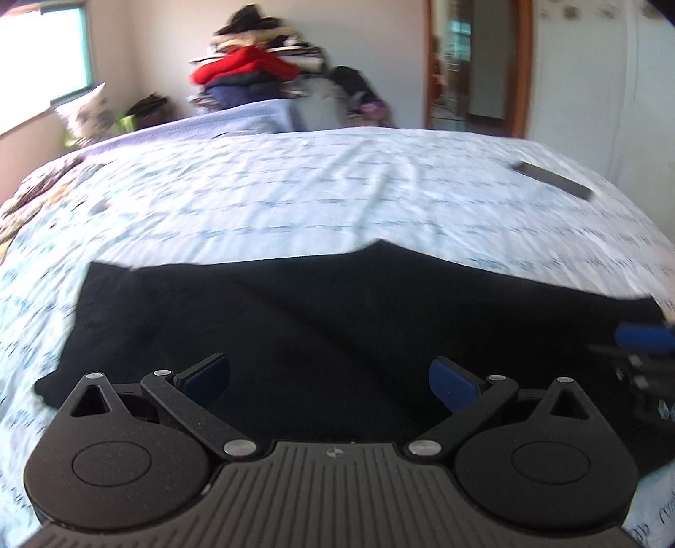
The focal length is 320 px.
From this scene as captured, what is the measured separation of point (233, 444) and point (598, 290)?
334 millimetres

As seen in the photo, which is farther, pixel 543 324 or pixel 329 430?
pixel 543 324

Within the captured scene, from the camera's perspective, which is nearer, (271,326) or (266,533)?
(266,533)

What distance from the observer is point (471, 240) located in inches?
12.03

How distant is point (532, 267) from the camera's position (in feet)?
0.878

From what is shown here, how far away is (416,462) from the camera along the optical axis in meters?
0.056

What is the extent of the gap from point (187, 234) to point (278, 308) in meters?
0.187

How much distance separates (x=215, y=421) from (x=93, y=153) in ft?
5.445

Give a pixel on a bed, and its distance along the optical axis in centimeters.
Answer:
(337, 189), 40.7 centimeters

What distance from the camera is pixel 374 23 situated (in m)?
1.821

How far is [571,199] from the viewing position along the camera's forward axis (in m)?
0.379

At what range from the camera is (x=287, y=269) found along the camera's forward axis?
0.879ft

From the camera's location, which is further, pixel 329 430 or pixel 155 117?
pixel 155 117

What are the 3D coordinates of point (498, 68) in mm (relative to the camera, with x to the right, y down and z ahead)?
(2060, -2679, 2869)

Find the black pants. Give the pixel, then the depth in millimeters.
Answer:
(337,320), 227 millimeters

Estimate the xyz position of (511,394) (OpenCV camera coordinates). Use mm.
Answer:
(53, 34, 79)

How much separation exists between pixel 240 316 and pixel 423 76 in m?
2.626

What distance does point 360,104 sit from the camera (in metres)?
2.032

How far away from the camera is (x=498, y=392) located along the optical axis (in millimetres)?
82
